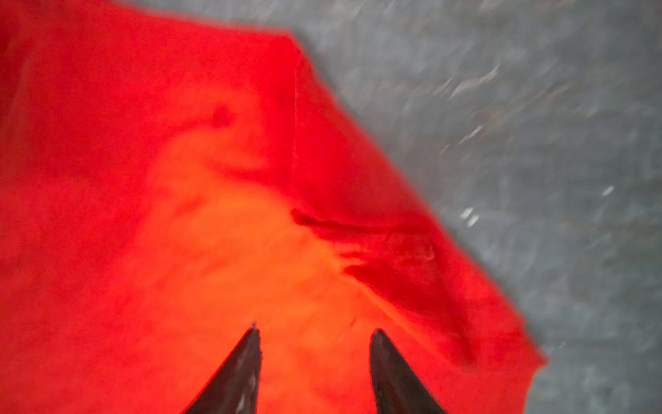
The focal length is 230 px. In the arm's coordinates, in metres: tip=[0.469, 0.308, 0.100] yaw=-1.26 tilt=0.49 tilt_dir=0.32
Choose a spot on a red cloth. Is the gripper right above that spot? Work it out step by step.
Red cloth: at (205, 206)
Where the gripper would land: (316, 280)
Gap right in the image ≈ -0.084 m
Gap up in the image ≈ 0.053 m
Image right, in the arm's axes = (cos(yaw), sin(yaw)) = (cos(-1.26), sin(-1.26)) = (0.306, -0.952)
Image up, in the arm's axes = (-sin(yaw), cos(yaw)) = (0.952, 0.306)
Move = gap right * image right + gap up * image up = -0.084 * (0.306, -0.952) + 0.053 * (0.952, 0.306) = (0.025, 0.096) m
Target = tip + move = (0.469, 0.308) + (0.025, 0.096) = (0.494, 0.404) m
Length of the move = sqrt(0.025^2 + 0.096^2) = 0.099 m
Lined up (within 0.02 m)? 0.099 >= 0.02, so no
